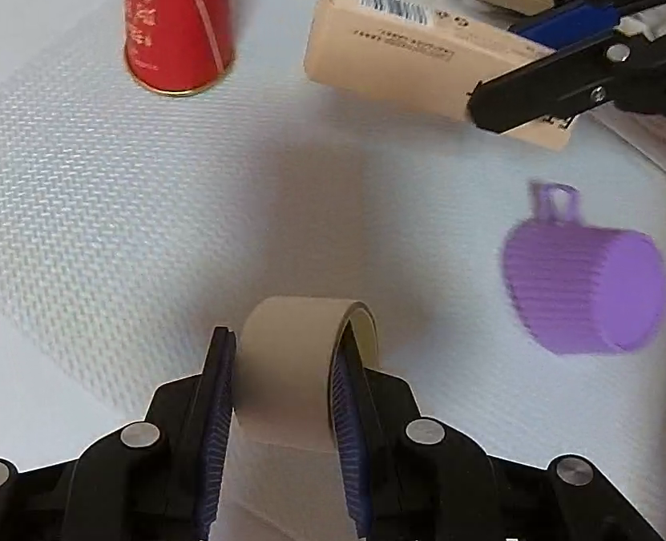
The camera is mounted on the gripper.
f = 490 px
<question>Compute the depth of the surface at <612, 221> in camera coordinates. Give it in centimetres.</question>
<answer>Around 27.1 cm.</answer>
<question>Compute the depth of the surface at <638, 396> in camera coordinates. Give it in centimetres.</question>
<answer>Around 22.7 cm.</answer>
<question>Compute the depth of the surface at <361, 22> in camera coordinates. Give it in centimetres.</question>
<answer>Around 11.8 cm.</answer>
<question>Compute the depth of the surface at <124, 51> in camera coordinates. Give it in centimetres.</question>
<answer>Around 24.6 cm.</answer>
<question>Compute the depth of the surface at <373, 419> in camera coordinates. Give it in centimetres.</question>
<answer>Around 8.4 cm.</answer>
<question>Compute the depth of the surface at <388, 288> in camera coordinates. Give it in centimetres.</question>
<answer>Around 22.1 cm.</answer>
